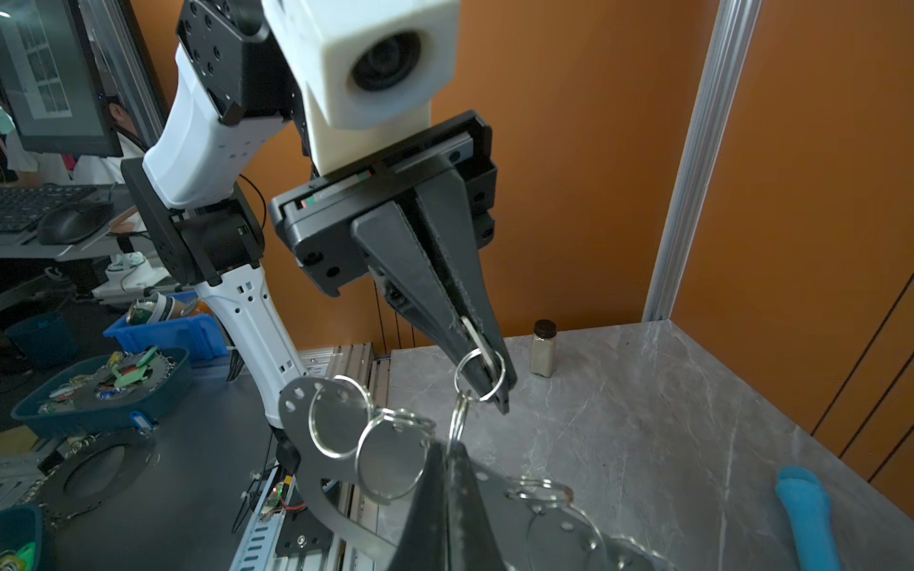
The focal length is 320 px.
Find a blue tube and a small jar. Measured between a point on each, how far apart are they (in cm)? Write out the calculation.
Blue tube: pixel (804, 498), depth ≈ 40.7 cm
Small jar: pixel (544, 329), depth ≈ 63.5 cm
Offset in the image plane ≈ 30.8 cm
Depth offset = 63.5 - 40.7 = 22.8 cm
Distance = sqrt(offset in the image plane^2 + depth offset^2) = sqrt(30.8^2 + 22.8^2) = 38.3 cm
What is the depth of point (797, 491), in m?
0.41
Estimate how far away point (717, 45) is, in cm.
58.8
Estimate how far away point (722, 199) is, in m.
0.64
